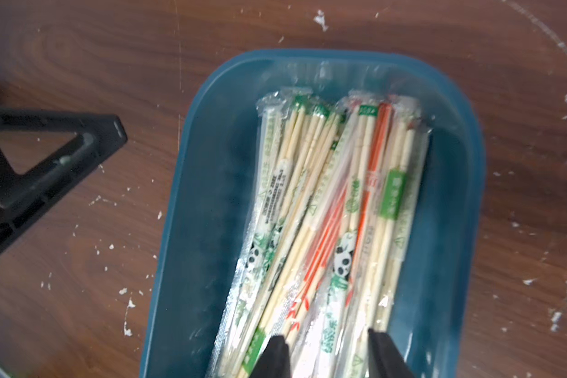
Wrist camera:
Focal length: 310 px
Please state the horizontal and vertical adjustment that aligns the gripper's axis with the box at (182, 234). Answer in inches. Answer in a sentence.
Move the gripper 3.5 inches to the left and 1.2 inches down.
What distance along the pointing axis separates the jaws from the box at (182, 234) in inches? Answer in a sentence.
That'd be 3.9 inches.
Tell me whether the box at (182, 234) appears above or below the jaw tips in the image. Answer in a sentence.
The box at (182, 234) appears above the jaw tips in the image.
